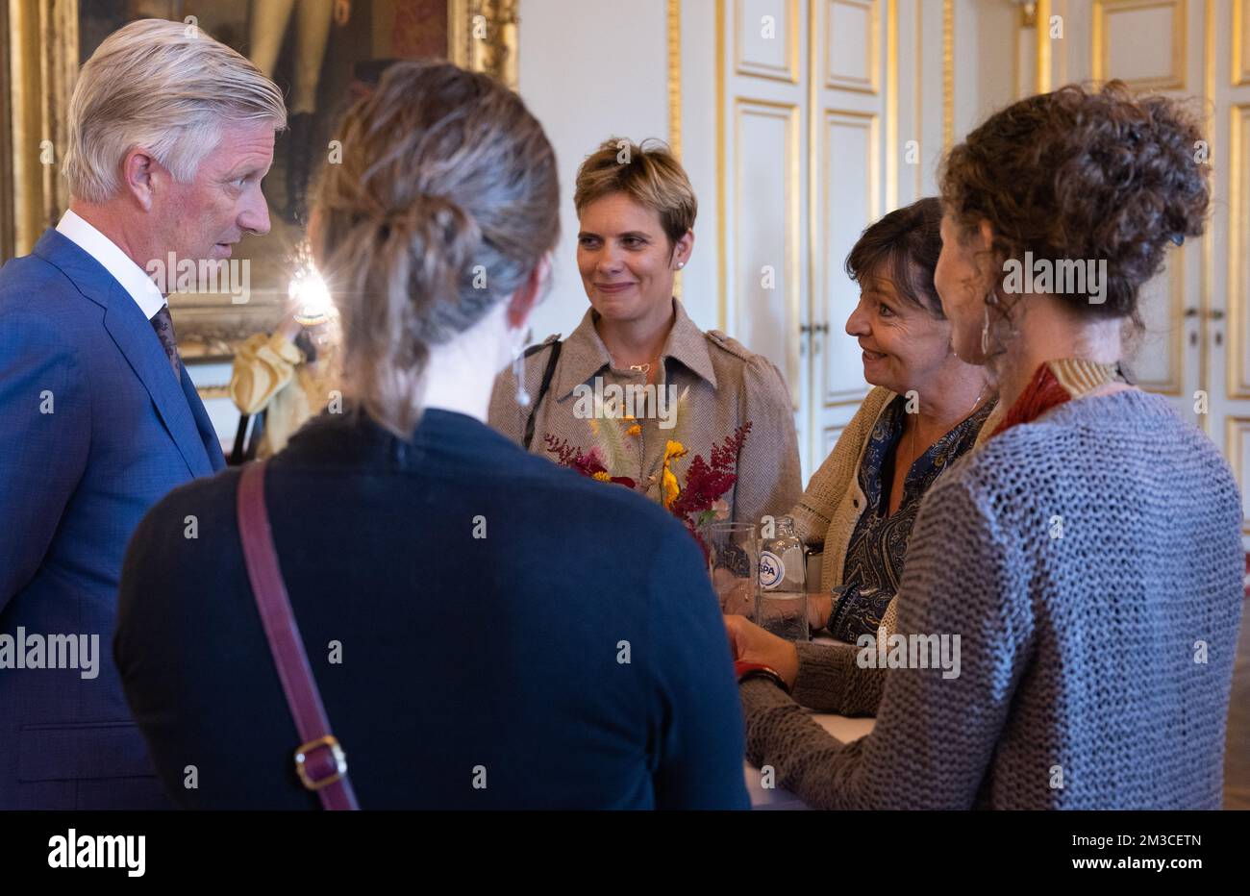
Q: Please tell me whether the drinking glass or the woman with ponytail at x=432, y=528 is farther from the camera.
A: the drinking glass
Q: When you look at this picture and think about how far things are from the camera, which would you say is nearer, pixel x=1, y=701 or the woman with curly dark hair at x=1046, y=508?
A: the woman with curly dark hair at x=1046, y=508
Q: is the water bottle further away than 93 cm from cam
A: yes
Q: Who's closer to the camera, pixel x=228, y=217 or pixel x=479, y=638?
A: pixel x=479, y=638
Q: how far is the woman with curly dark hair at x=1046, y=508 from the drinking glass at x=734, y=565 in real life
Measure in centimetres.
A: 55 cm
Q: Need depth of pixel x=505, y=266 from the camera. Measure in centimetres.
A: 156 cm
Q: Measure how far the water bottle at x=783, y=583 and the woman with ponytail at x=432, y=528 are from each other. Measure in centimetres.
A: 82 cm
